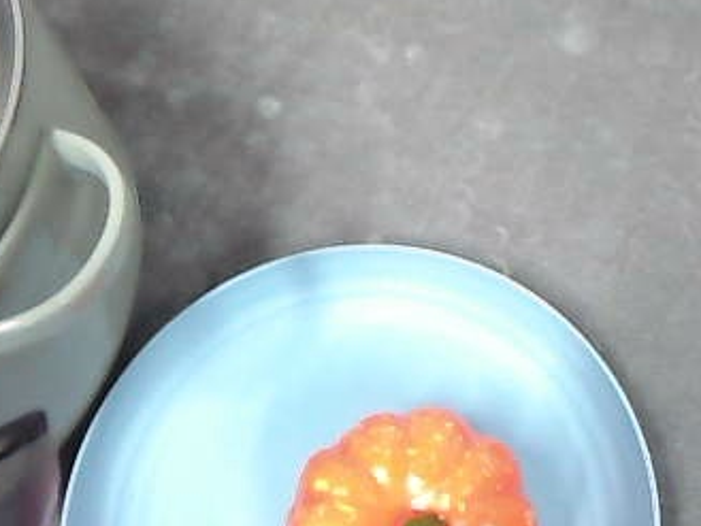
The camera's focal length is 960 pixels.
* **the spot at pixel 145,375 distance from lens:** 35.6 cm
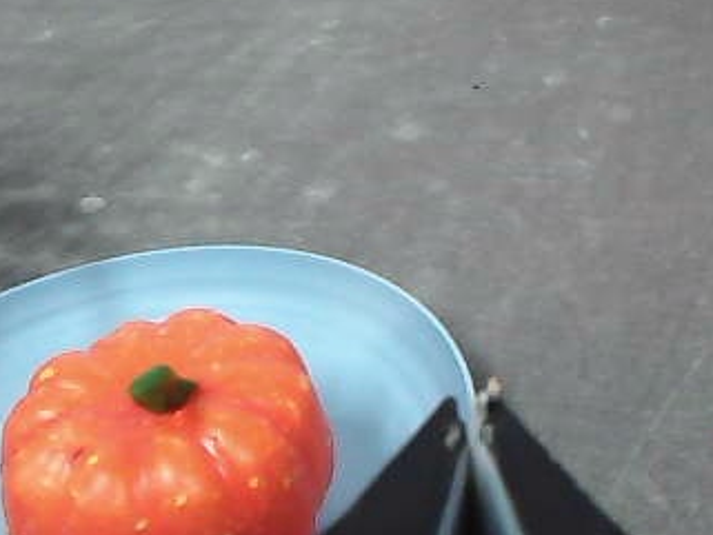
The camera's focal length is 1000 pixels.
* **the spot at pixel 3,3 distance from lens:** 70.8 cm
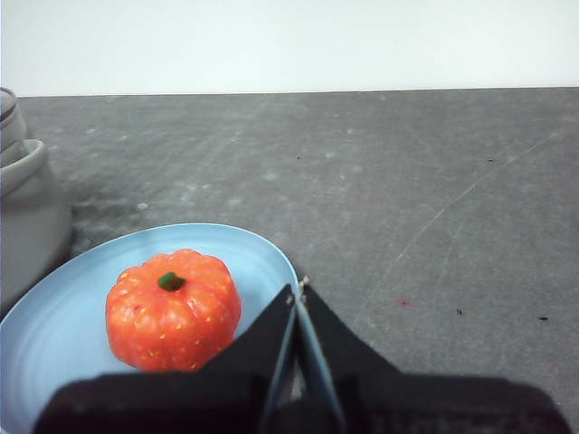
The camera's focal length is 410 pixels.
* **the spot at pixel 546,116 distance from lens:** 56.4 cm
